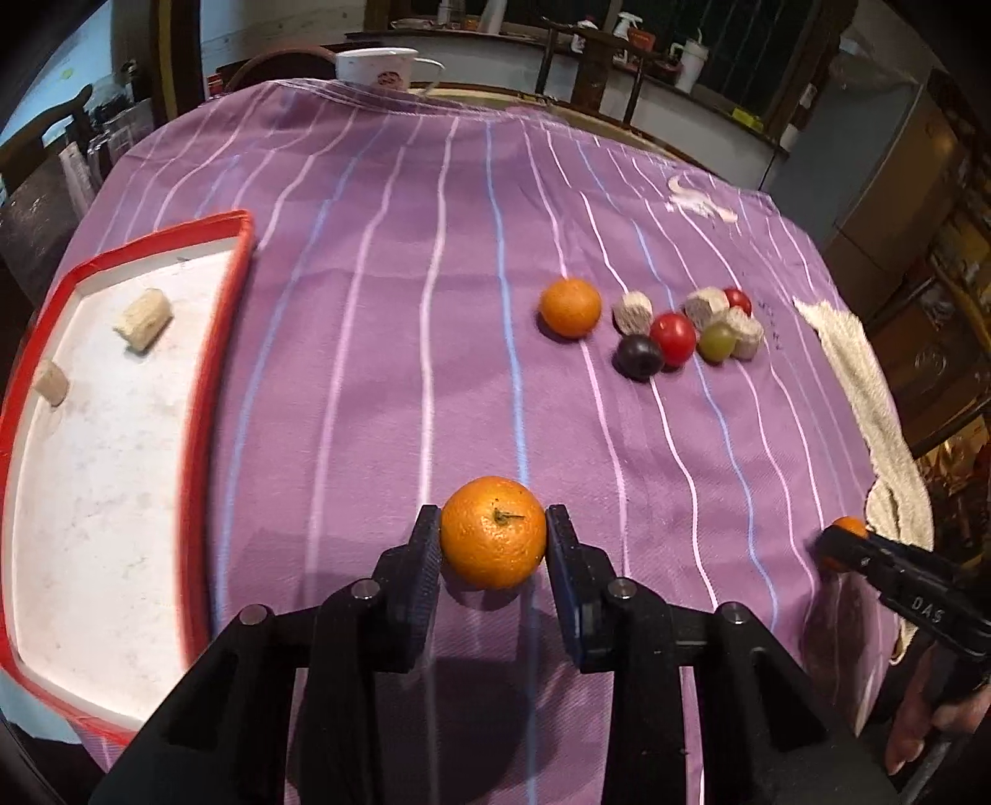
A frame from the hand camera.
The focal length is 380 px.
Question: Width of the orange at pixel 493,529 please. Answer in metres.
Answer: About 0.031 m.

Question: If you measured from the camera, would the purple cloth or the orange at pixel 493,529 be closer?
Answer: The orange.

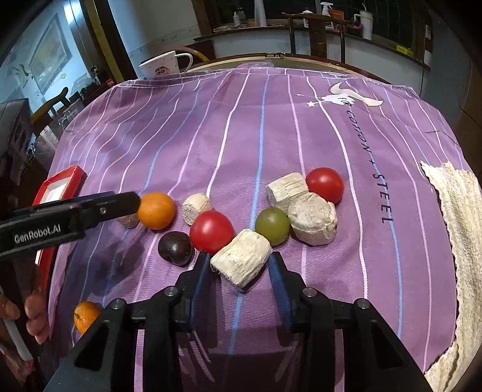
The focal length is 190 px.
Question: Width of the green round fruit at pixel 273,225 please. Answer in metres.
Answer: About 0.025 m.

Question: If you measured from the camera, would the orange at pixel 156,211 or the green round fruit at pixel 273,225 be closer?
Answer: The green round fruit.

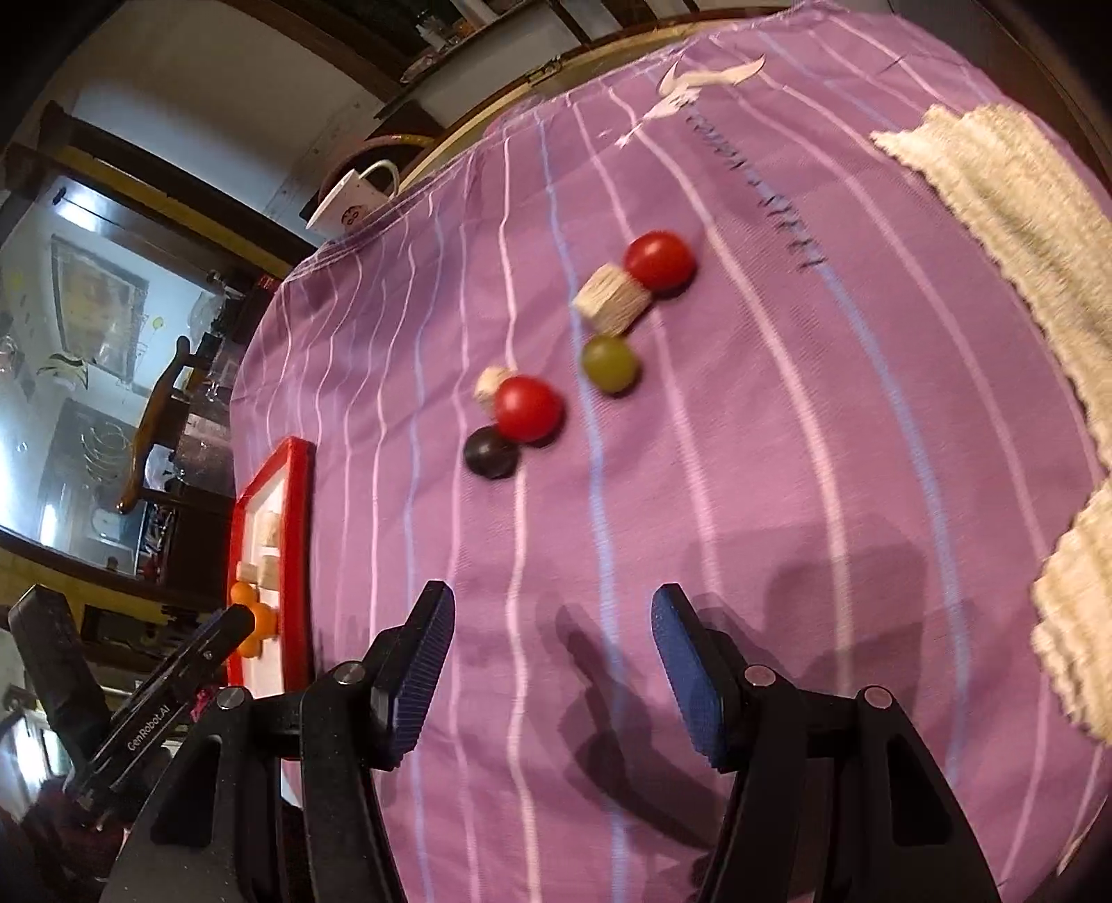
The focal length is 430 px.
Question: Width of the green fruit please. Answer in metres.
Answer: About 0.022 m.

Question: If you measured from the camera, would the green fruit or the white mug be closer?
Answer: The green fruit.

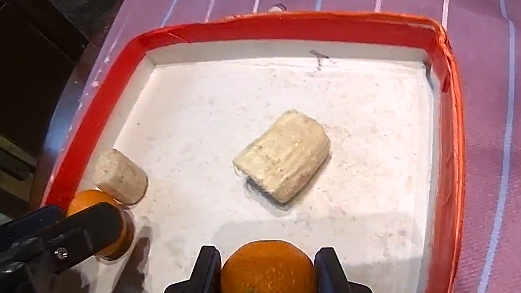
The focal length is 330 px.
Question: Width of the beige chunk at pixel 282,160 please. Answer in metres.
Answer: About 0.036 m.

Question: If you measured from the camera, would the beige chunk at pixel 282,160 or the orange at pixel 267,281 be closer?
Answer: The orange.

